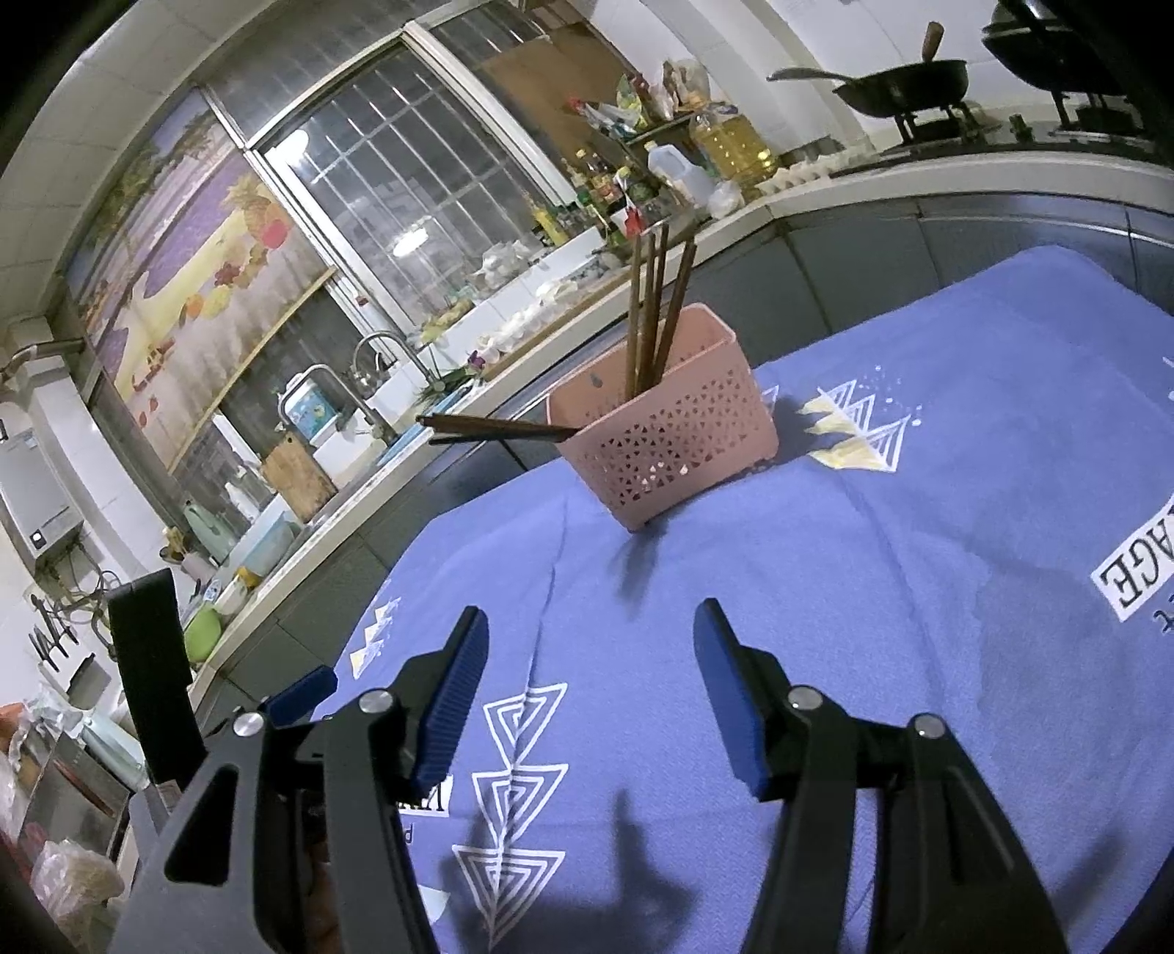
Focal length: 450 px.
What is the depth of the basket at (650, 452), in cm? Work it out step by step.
Real size ≈ 15.7 cm
Edge pixels: (572, 465), (750, 370)
Size in pixels = √((750 − 572)² + (465 − 370)²) = 202 px
Distance from the camera = focal length × real size / size in pixels = 450 × 15.7 / 202 = 35.0 cm
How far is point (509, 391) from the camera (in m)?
0.82
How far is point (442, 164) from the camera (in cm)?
119.9
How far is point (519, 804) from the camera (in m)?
0.24
